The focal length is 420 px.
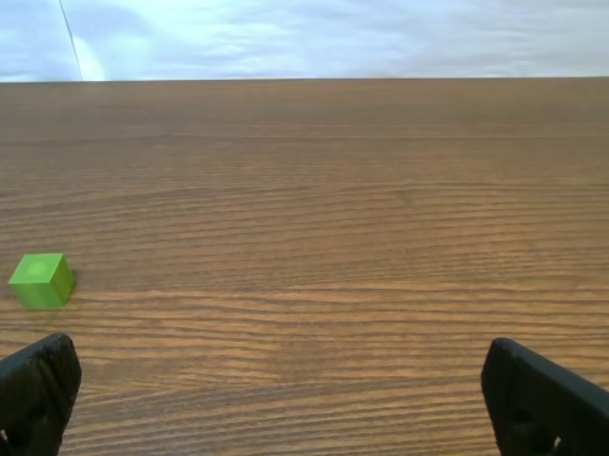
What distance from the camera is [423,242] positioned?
13.23 inches

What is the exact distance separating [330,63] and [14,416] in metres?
0.581

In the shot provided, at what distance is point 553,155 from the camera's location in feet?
1.481

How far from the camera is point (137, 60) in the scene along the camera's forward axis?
0.552 m

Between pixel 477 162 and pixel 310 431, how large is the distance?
0.325m

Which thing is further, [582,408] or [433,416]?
[433,416]

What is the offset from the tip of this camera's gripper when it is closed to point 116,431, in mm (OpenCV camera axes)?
(-93, 75, 110)

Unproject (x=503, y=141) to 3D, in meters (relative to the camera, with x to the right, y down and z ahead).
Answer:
(0.217, -0.095, 0.469)

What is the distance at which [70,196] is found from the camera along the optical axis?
14.17 inches

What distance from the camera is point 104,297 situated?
0.904ft

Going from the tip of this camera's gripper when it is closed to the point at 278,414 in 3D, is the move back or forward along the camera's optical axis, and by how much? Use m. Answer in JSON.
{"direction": "forward", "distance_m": 0.123}

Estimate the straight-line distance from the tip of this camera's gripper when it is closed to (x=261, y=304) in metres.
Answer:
0.183

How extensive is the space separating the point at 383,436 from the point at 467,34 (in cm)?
54.6

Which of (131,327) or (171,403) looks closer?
(171,403)

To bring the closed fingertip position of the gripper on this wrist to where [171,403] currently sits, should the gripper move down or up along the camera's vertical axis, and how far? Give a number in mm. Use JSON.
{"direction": "down", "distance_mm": 65}

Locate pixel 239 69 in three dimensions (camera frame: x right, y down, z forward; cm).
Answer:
(-9.1, -22.1, 57.4)

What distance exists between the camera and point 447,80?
1.970 feet

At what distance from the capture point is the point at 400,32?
565 millimetres

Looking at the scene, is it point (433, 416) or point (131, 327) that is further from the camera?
point (131, 327)

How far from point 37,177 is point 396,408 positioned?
370 mm

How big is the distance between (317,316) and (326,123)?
0.278m

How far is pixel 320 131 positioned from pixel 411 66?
21.8 centimetres

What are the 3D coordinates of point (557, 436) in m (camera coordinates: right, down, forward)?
(0.045, 0.037, 0.076)

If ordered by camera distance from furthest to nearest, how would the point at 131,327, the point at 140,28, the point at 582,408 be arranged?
the point at 140,28 → the point at 131,327 → the point at 582,408

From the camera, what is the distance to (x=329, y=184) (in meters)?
0.391

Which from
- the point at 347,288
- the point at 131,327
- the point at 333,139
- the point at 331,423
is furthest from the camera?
the point at 333,139

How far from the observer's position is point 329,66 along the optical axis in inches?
23.06
